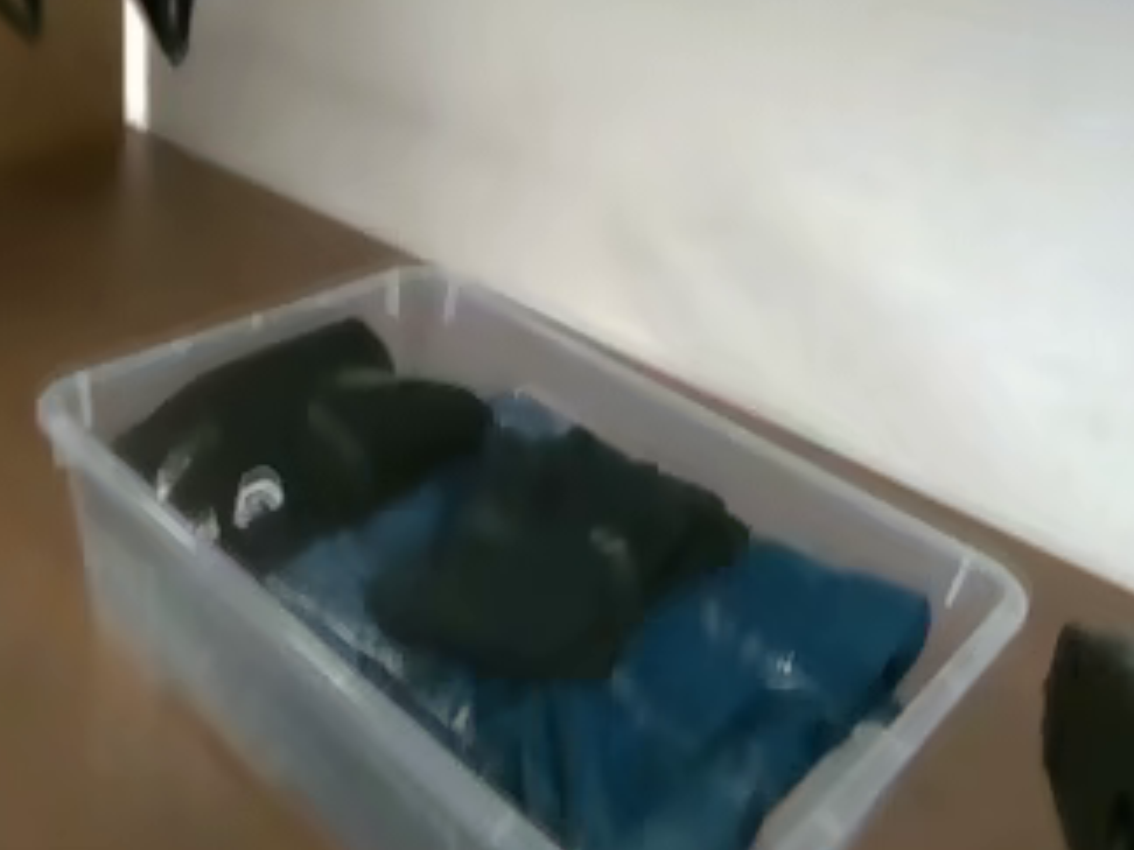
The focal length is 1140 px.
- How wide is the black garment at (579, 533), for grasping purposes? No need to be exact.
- That'd be about 10 cm.
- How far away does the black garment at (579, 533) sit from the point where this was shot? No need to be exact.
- About 51 cm.
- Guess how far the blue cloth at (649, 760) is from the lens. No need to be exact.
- Roughly 44 cm.
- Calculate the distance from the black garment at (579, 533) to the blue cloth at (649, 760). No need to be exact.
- It's about 10 cm.
